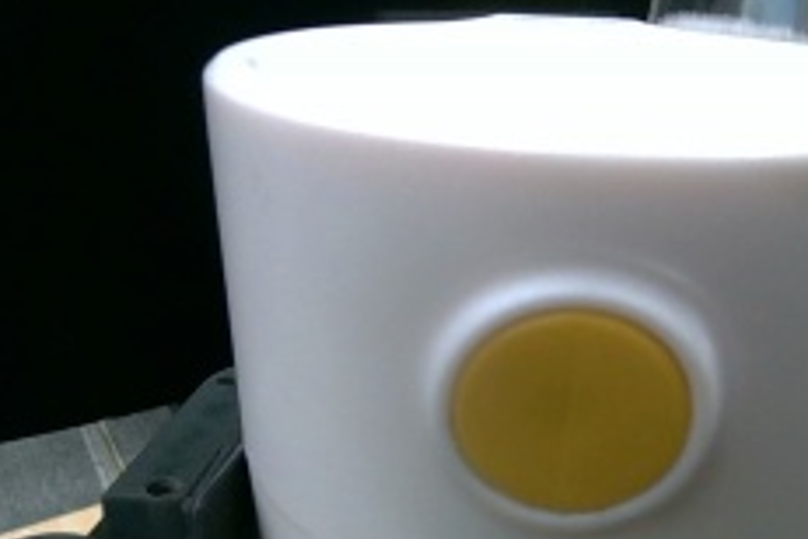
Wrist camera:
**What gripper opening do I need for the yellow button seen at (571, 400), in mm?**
16 millimetres.

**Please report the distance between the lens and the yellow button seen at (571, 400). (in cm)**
5.0 centimetres.

